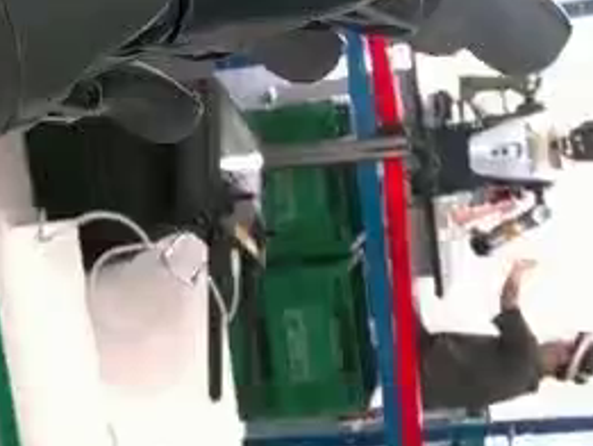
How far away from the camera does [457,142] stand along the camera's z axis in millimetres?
4061

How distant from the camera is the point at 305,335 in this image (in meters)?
2.354

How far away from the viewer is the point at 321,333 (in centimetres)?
235.0

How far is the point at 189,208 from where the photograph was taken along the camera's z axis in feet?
2.704

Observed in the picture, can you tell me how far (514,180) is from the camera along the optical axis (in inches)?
161.68
